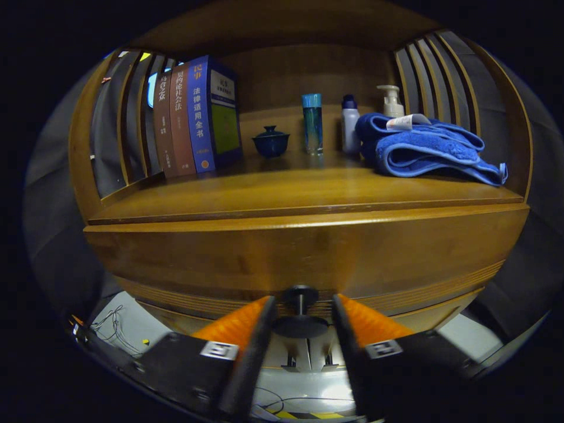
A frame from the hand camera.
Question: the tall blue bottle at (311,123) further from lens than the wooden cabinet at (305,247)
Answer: Yes.

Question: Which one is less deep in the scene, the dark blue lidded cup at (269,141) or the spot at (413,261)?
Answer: The spot at (413,261).

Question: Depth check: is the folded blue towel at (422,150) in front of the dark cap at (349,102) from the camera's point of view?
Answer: Yes.

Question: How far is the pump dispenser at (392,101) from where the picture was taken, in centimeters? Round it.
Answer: 28 centimeters.

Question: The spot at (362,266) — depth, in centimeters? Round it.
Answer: 11 centimeters.

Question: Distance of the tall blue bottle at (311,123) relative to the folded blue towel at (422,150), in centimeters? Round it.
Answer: 24 centimeters.

